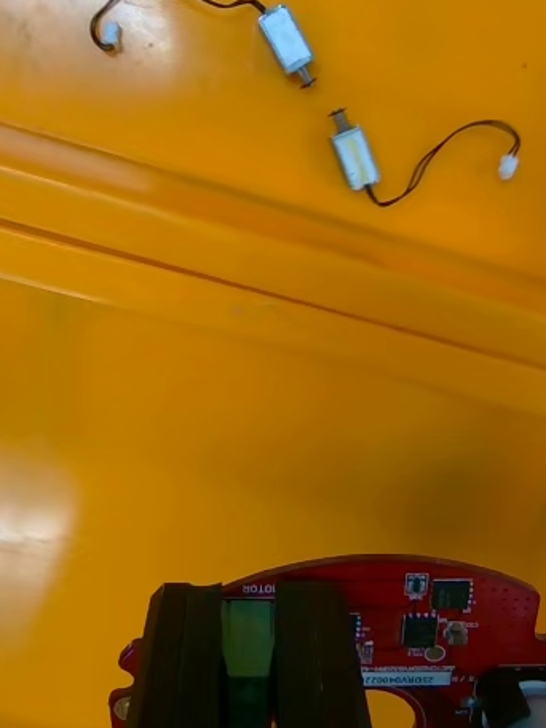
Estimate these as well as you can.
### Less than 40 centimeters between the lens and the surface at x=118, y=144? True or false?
true

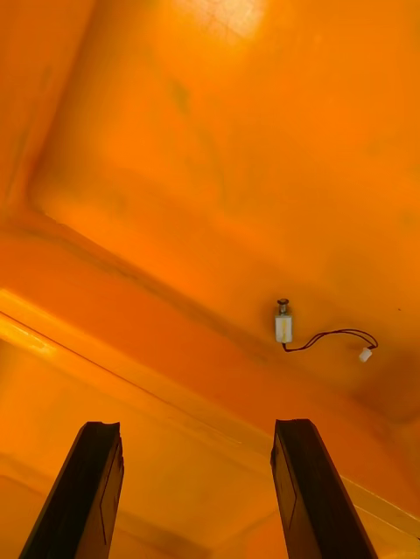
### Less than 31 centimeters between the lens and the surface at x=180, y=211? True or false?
true

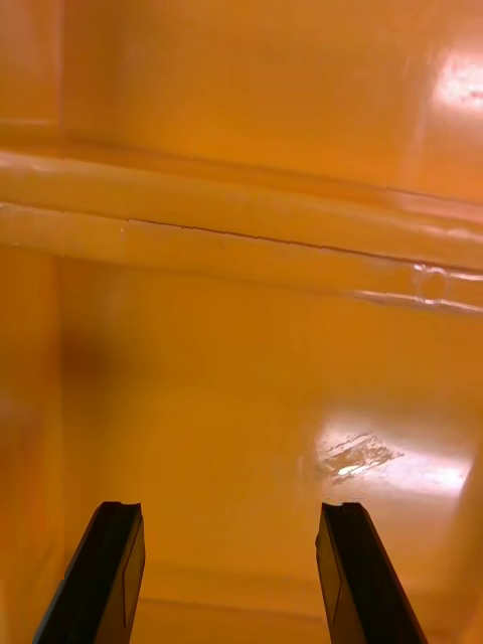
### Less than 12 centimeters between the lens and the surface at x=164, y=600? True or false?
false

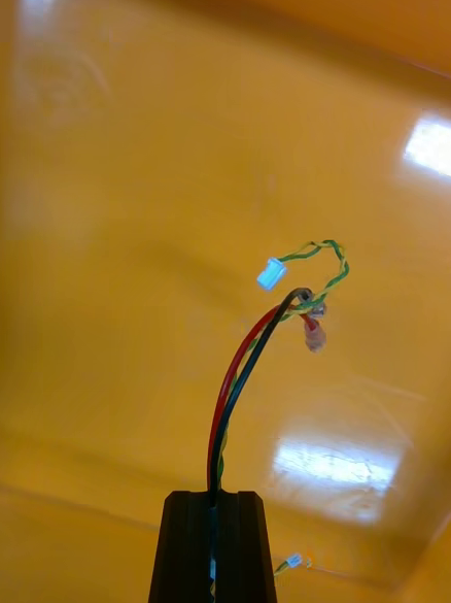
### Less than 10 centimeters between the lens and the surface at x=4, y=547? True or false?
false

